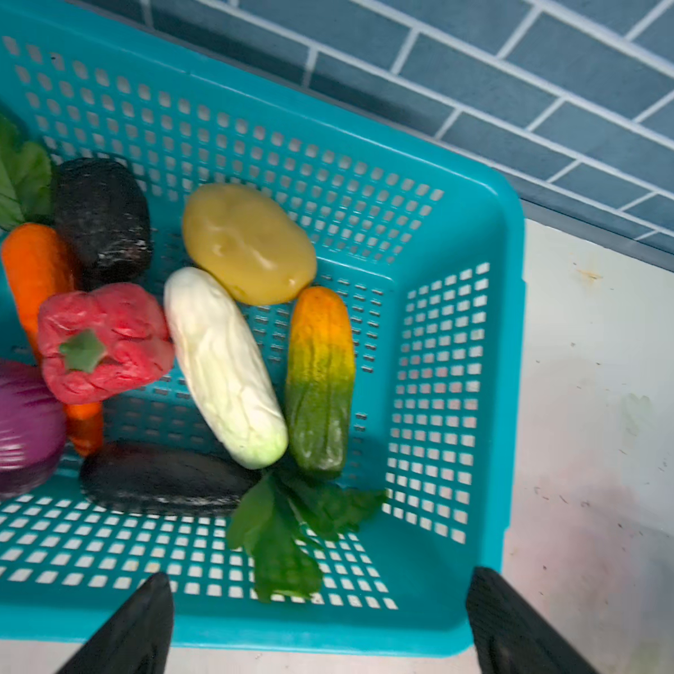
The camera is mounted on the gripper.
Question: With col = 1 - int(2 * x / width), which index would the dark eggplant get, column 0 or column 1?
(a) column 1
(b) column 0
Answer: (a)

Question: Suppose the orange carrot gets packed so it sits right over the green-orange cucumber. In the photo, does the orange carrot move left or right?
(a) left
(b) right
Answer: (b)

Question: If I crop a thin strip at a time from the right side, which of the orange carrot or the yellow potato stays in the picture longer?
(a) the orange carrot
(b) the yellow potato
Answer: (a)

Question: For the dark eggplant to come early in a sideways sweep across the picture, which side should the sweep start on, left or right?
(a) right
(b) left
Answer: (b)

